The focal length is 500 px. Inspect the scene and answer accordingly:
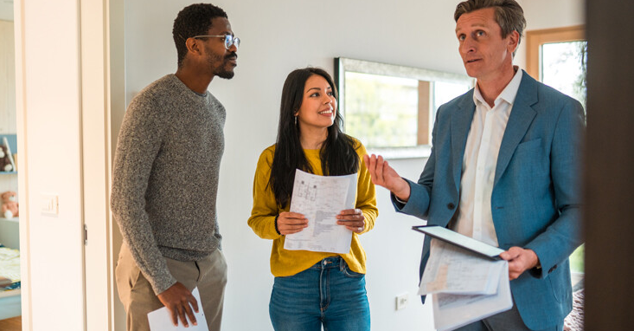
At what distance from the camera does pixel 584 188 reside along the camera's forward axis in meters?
0.26

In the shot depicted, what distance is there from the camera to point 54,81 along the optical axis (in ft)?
7.16

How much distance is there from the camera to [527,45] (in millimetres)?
5150

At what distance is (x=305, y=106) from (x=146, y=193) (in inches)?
28.6

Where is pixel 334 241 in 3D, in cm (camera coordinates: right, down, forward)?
(7, 29, 191)

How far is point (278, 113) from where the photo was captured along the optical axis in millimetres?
2731

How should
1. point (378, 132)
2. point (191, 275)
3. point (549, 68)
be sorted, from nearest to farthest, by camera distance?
point (191, 275), point (378, 132), point (549, 68)

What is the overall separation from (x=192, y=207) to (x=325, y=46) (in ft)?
5.15

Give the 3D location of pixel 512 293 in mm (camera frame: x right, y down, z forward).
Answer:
(557, 364, 1423)

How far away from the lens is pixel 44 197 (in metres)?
2.25

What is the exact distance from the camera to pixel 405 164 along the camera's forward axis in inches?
146

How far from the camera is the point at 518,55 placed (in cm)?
504

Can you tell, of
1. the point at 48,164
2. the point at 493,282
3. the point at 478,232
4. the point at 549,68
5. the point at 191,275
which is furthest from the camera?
the point at 549,68

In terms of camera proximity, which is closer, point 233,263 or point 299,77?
point 299,77

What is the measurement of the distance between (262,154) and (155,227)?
0.56 m

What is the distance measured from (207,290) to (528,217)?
3.80 ft

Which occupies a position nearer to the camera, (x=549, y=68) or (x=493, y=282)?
(x=493, y=282)

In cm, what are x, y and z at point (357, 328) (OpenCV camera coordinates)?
(16, 63, 194)

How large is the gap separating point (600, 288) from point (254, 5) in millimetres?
2528

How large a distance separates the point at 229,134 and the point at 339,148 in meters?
0.68

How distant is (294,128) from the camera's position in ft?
6.78

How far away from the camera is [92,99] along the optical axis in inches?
80.3

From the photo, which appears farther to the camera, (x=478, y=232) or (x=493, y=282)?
(x=478, y=232)
